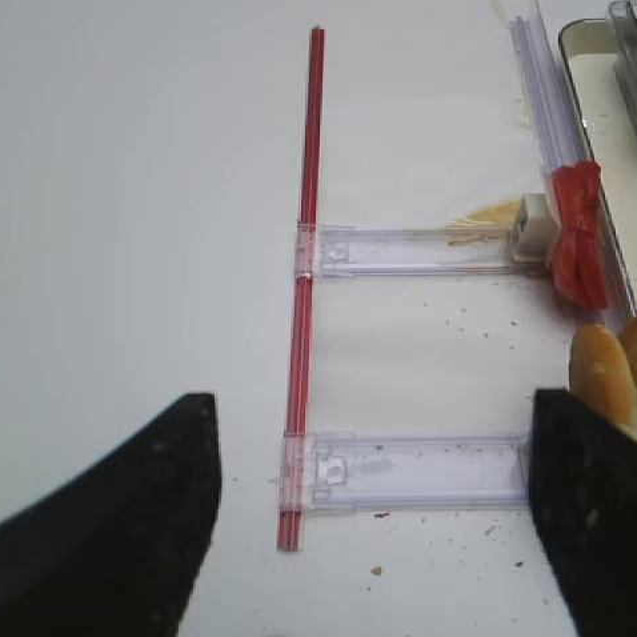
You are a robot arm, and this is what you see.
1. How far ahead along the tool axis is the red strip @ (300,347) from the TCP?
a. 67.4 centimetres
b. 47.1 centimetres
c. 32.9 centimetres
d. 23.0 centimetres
d
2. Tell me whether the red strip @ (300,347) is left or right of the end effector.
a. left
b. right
a
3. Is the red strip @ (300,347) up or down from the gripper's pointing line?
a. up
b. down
b
